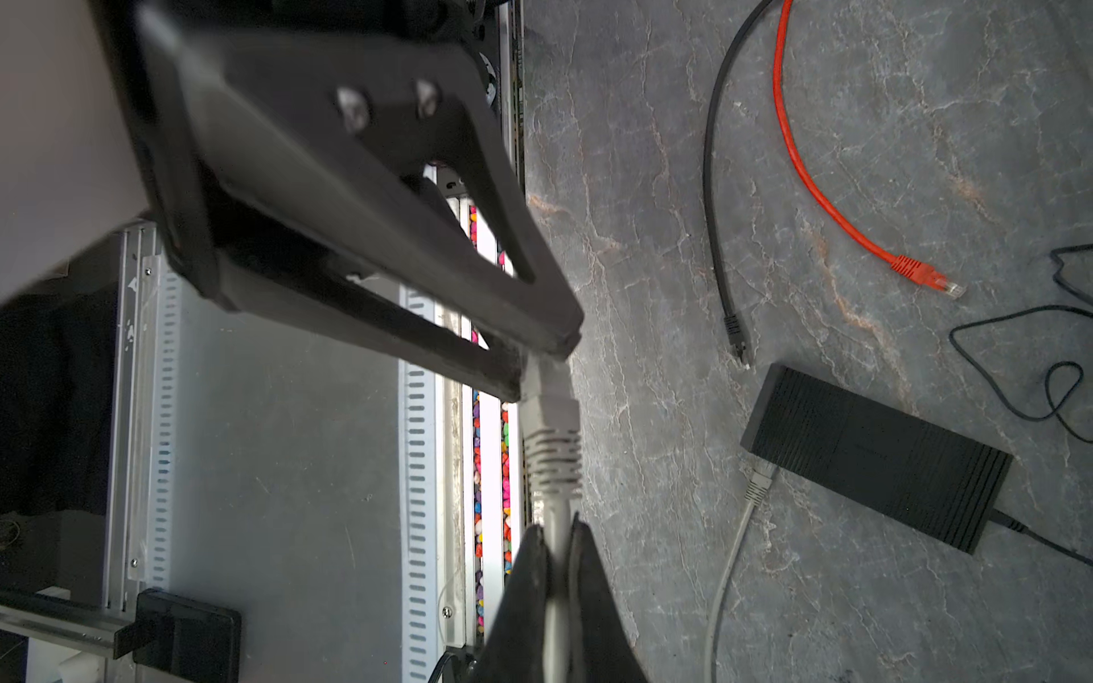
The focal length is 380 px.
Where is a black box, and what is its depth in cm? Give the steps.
Location: (874, 456)
Edge pixels: (856, 500), (892, 409)
Span in pixels = √((892 − 856)² + (500 − 409)²) = 98 px
Actual span ≈ 6.4 cm
Distance from the camera = focal length × actual span ÷ span in pixels = 380 × 6.4 ÷ 98 = 24.8 cm
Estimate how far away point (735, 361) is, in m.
0.308
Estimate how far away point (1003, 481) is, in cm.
26.3
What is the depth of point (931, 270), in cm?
27.1
